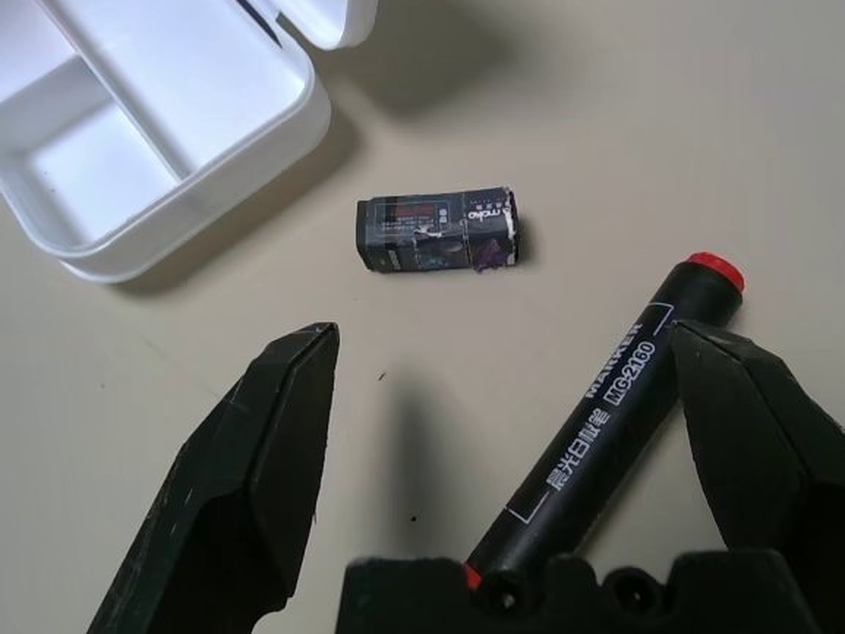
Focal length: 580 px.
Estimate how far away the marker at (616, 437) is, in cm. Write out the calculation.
Real span ≈ 1.7 cm
Endpoints: (575, 408), (640, 454)
Apparent span = √((640 - 575)² + (454 - 408)²) = 80 px
Distance = focal length · real span / apparent span = 580 · 1.7 / 80 = 12.3 cm
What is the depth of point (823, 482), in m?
0.073
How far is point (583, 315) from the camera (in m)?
0.151
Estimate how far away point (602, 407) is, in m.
0.130
